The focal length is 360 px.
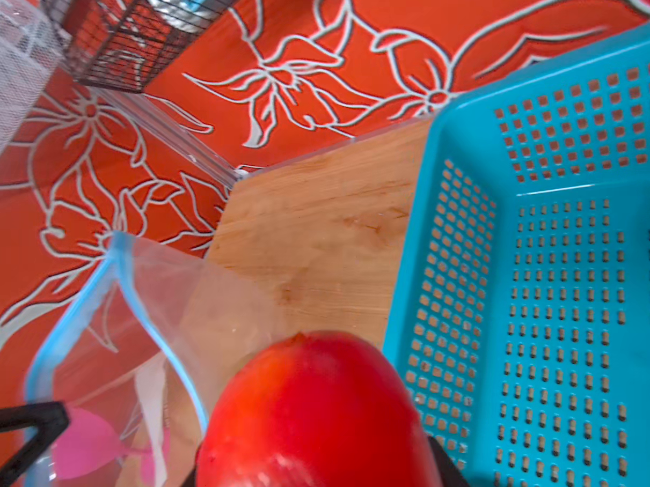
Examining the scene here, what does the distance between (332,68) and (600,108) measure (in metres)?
0.338

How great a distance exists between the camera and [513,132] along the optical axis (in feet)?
1.008

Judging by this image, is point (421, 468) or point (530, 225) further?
point (530, 225)

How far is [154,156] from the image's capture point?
73.8cm

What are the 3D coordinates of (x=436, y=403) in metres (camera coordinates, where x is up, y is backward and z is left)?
(-0.110, -0.262, -0.081)

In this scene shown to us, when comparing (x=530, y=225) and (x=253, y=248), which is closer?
(x=530, y=225)

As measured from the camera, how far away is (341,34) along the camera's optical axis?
45.8 centimetres

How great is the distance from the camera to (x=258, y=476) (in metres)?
0.062

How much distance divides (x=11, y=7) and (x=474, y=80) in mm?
596

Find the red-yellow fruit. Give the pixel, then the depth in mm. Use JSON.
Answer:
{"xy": [315, 439], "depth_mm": 64}

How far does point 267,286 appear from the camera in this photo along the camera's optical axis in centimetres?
56.1

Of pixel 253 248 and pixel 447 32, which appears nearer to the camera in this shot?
pixel 447 32

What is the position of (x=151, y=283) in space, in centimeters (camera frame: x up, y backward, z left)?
(-2.0, -19.5, 9.4)

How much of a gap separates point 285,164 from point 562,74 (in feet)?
1.676

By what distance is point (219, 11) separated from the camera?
29.7 centimetres

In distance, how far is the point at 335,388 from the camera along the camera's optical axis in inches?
2.73

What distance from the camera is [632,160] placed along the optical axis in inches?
11.13

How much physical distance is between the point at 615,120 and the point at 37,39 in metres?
0.675
